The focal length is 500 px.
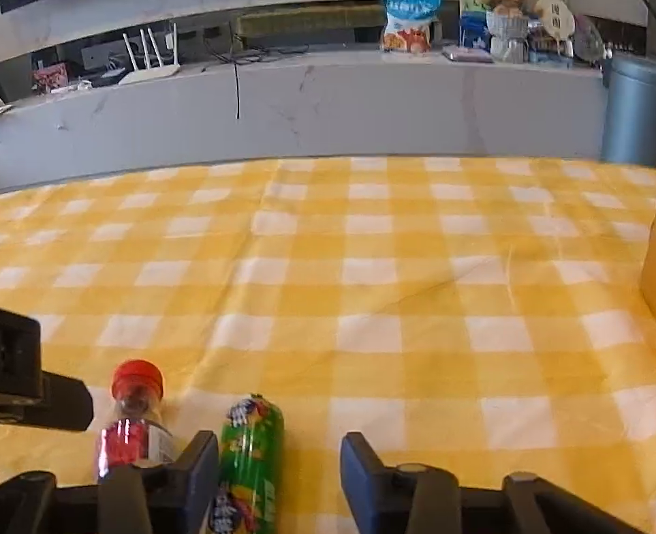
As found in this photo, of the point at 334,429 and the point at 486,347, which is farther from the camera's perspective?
the point at 486,347

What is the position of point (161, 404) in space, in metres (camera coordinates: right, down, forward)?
(-0.073, 0.060, 0.212)

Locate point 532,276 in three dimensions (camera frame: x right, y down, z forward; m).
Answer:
(0.119, 0.003, 0.282)

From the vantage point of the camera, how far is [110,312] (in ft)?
0.90

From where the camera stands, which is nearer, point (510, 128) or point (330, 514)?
point (330, 514)

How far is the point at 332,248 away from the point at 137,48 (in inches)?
67.77

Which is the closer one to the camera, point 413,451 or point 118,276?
point 413,451

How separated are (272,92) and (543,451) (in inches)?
59.28

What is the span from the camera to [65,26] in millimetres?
1659

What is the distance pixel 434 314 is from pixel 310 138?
141.5 cm

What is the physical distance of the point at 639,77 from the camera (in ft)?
3.90

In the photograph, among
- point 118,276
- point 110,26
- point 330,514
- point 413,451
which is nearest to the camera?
point 330,514

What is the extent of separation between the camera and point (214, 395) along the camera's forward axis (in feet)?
0.71

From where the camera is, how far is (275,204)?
37.7 cm

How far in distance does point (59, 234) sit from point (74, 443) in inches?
9.02

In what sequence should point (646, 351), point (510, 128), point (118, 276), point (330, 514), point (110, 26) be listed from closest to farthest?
point (330, 514), point (646, 351), point (118, 276), point (510, 128), point (110, 26)

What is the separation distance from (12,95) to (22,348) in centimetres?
230.0

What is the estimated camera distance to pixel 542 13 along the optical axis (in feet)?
4.79

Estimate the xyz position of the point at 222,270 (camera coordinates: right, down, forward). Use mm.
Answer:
(-63, 2, 304)

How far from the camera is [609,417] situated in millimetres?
190

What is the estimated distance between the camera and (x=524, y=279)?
27.9 cm

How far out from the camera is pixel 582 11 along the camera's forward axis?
1503 mm

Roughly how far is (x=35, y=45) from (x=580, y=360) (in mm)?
2188
